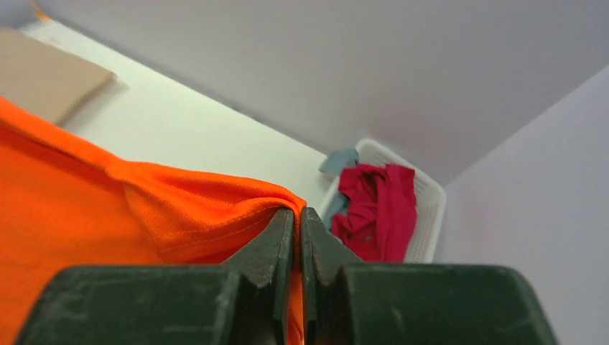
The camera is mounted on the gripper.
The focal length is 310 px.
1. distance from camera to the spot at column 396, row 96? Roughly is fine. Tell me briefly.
Roughly 70 cm.
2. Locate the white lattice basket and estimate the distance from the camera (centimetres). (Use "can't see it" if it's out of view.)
column 431, row 208, 78 cm
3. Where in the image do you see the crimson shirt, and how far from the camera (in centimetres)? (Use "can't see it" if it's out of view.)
column 377, row 208, 70 cm
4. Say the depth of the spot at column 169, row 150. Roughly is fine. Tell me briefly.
About 73 cm.
